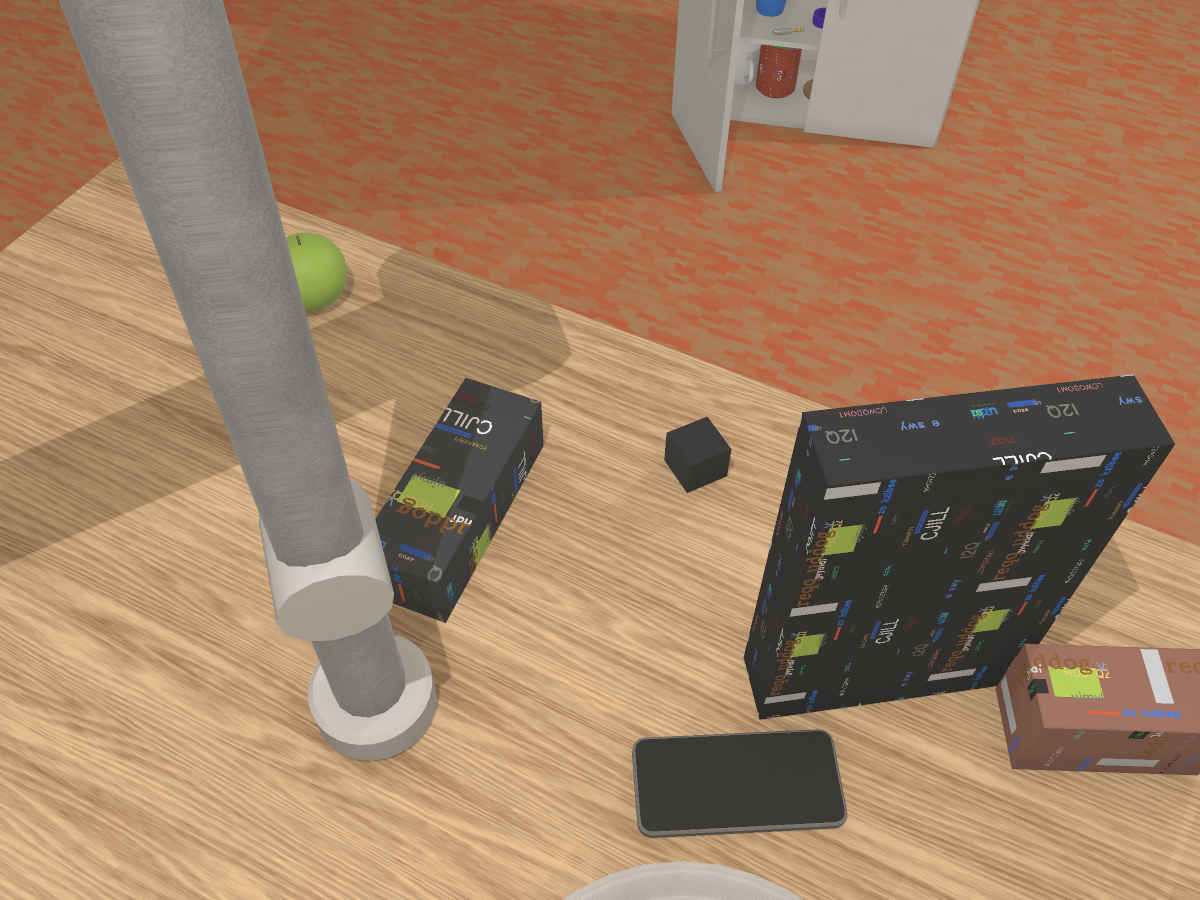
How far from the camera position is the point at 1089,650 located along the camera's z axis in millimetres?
743

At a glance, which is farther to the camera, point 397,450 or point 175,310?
point 175,310

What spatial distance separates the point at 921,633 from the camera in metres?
0.71

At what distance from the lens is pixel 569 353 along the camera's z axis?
3.283 feet

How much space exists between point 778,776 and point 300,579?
359 millimetres

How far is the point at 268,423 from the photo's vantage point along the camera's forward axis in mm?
500

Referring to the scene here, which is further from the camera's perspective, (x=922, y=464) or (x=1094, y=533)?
(x=1094, y=533)

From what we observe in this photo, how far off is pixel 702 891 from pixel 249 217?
0.50 meters

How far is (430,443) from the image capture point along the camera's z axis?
860 mm

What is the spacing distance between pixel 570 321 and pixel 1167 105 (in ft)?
6.79

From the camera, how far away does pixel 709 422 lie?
0.90 meters

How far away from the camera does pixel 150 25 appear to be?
0.35 meters

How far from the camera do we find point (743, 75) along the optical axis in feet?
8.16

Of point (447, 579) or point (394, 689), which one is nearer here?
point (394, 689)

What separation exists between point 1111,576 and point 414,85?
2066 mm

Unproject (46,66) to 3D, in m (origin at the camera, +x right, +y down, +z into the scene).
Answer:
(-1.278, -0.885, 2.546)

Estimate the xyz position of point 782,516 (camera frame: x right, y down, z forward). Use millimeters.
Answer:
(109, 40, 657)
